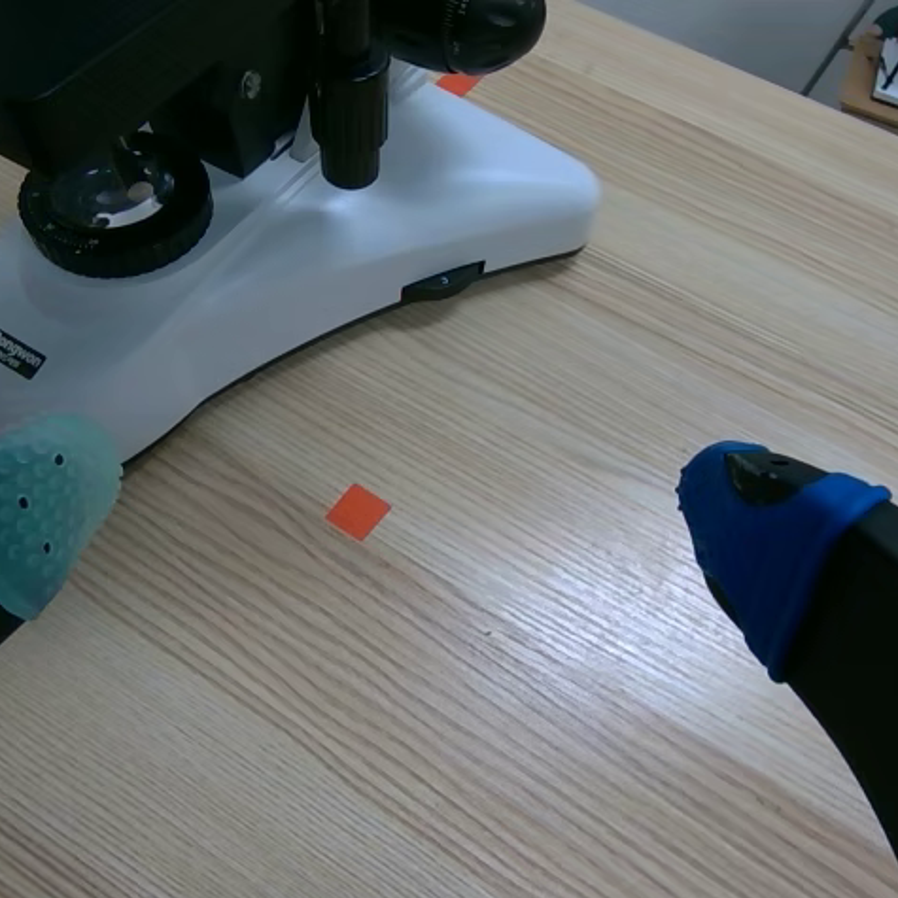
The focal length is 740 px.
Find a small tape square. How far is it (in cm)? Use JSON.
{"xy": [356, 513], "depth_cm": 29.9}
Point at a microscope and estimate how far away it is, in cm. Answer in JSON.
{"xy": [329, 248], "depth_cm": 29.2}
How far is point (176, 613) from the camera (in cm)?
27.2
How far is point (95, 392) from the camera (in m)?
0.254
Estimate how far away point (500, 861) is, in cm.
24.3
